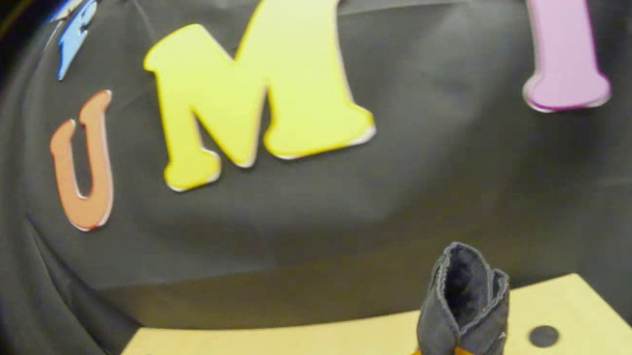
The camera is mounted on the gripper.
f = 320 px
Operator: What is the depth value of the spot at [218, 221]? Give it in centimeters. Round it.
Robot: 52 centimeters
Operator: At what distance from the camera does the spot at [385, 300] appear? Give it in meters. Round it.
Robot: 0.51 meters
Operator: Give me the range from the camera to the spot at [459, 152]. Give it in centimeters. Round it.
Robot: 40 centimeters
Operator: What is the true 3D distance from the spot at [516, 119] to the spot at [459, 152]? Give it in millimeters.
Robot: 104 millimeters
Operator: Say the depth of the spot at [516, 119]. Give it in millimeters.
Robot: 368 millimeters
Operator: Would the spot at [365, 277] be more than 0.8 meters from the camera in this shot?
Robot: No
